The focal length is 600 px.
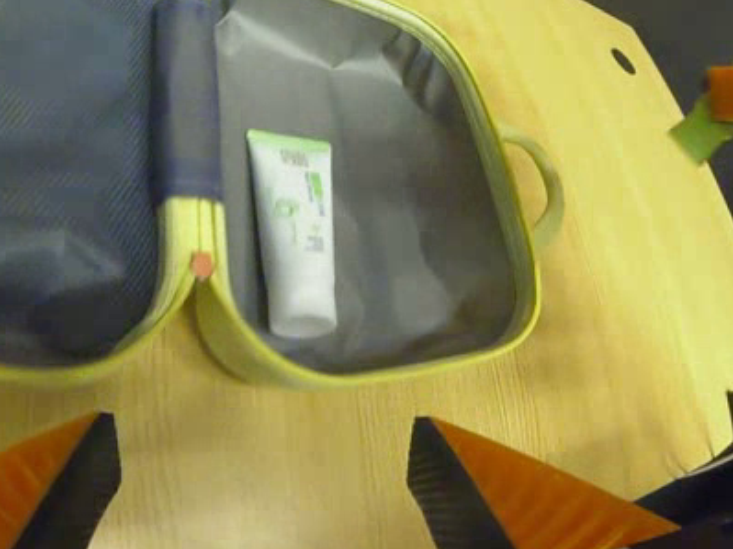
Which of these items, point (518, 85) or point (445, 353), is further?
point (518, 85)

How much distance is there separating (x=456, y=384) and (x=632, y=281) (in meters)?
0.296

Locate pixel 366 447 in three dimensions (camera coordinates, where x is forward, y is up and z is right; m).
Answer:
(0.337, -0.117, 0.003)

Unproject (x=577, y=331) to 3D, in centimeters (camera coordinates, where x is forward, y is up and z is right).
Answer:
(49.8, -6.2, 18.8)

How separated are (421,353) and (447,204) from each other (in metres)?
0.135

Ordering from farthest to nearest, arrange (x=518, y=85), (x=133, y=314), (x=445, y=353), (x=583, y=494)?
(x=518, y=85) > (x=445, y=353) > (x=133, y=314) > (x=583, y=494)

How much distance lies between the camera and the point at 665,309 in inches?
23.81

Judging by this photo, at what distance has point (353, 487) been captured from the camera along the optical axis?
32.2 cm

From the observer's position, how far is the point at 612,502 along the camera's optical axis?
11.0 cm

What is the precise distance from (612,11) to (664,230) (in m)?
0.504

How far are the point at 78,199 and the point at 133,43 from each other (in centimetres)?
12.7

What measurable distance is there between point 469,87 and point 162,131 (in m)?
0.259

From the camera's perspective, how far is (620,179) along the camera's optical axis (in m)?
0.653

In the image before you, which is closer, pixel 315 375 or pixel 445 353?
pixel 315 375

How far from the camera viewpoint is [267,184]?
0.354 metres

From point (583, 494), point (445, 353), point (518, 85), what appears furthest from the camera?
point (518, 85)

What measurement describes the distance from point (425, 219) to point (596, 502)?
338 millimetres

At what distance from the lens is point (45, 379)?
19.2 cm

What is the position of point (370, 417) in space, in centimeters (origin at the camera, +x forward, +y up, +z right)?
(34.6, -9.8, 0.4)

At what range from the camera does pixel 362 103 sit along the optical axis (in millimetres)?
452

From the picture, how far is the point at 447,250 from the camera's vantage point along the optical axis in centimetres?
42.0

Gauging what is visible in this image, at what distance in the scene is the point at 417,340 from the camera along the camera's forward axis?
37.5cm

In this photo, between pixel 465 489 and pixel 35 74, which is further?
pixel 35 74
